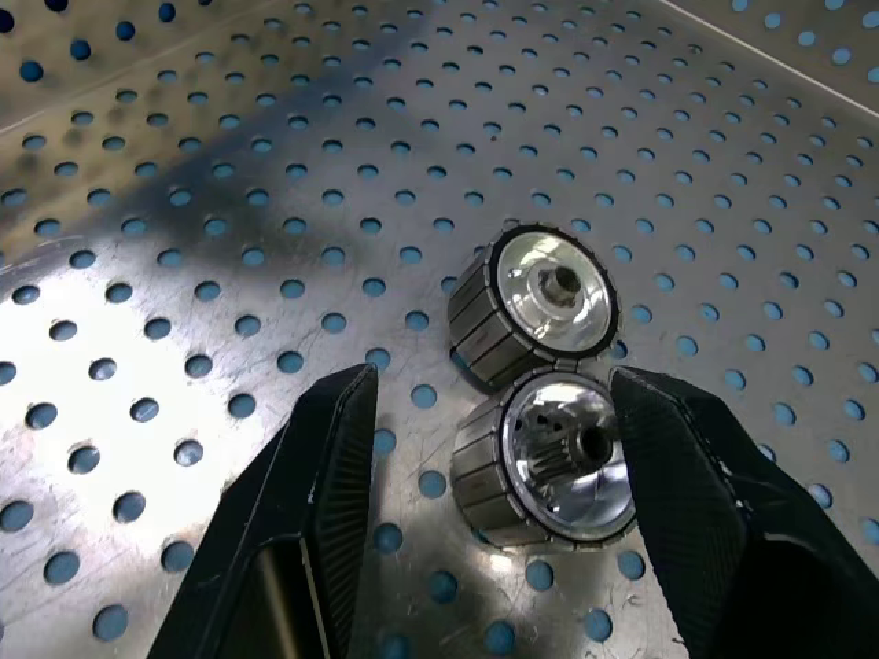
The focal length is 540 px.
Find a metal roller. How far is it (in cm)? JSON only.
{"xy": [539, 466], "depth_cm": 10.3}
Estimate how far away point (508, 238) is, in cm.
12.9
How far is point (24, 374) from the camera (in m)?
0.120
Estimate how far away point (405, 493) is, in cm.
11.9
